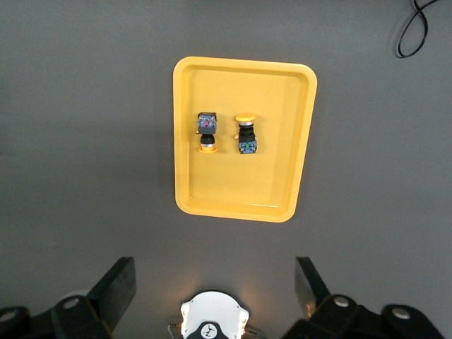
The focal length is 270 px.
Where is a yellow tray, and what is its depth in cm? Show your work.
Location: (227, 183)
Edge pixels: (233, 217), (246, 60)
Size in pixels = sqrt((246 - 233)^2 + (217 - 60)^2) = 158 px
True size ≈ 33.2 cm
Depth = focal length * true size / size in pixels = 270 * 33.2 / 158 = 56.7 cm
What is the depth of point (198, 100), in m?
0.548
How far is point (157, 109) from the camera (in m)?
0.566
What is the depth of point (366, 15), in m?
0.470
